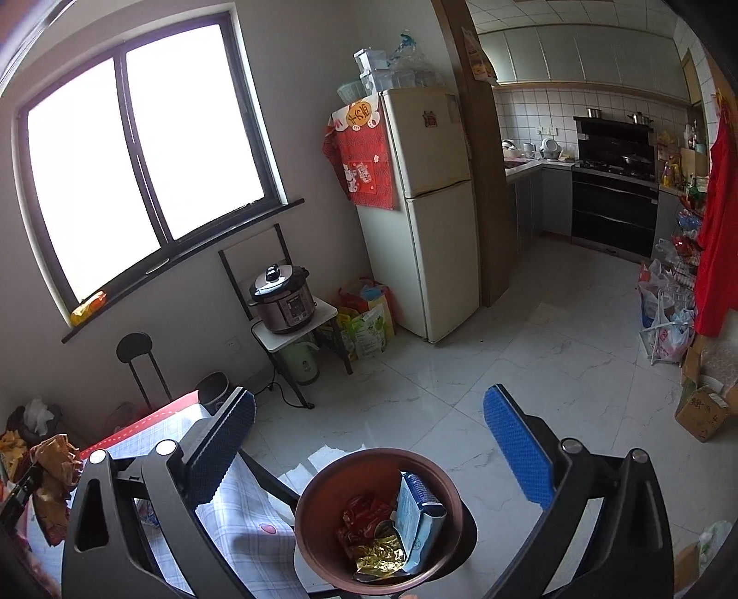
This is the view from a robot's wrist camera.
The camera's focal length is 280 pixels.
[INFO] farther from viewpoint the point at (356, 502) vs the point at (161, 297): The point at (161, 297)
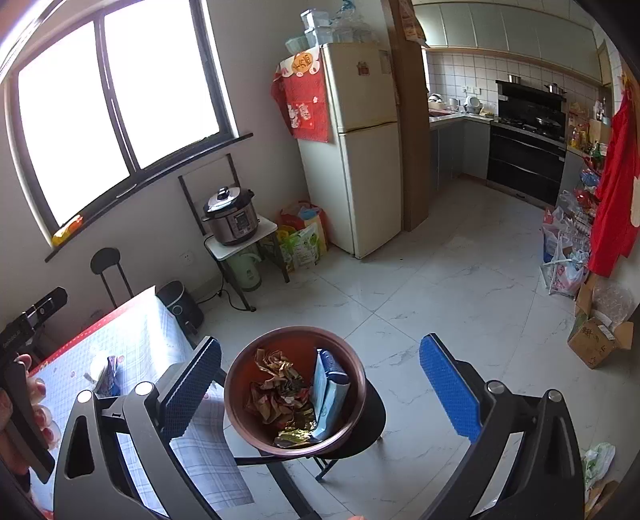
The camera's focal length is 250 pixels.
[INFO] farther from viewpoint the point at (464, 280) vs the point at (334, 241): The point at (334, 241)
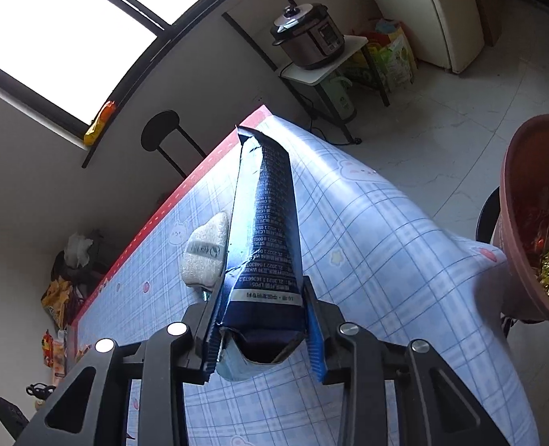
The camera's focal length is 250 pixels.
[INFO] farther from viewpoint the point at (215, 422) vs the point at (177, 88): The point at (177, 88)
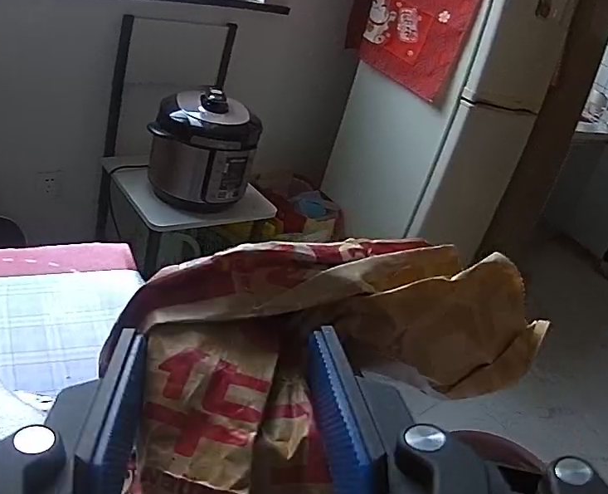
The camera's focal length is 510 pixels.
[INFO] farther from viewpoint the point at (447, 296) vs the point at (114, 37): The point at (114, 37)
